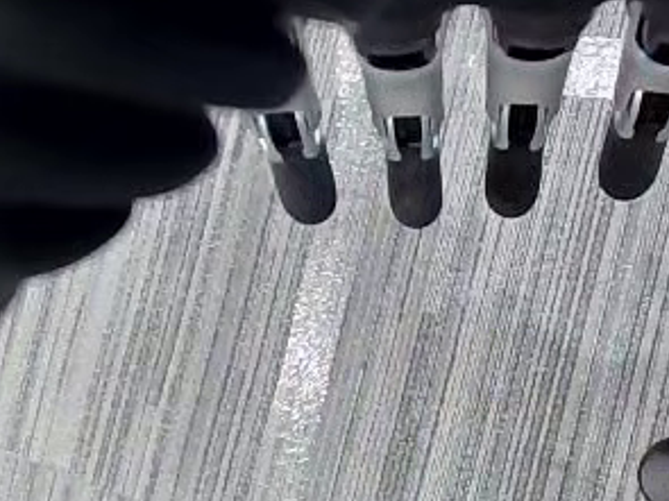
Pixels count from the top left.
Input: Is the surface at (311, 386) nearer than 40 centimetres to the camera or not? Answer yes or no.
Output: no
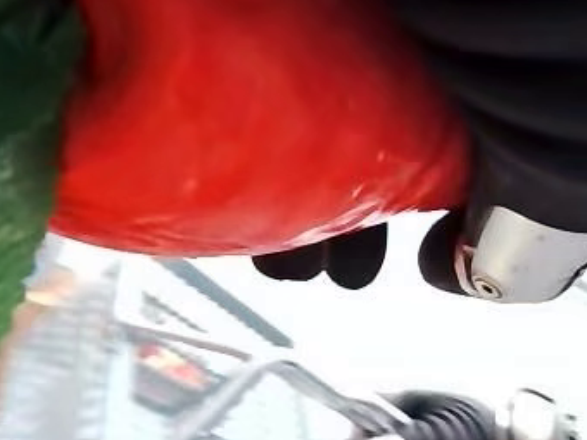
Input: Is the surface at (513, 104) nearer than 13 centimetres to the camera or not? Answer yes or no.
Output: yes
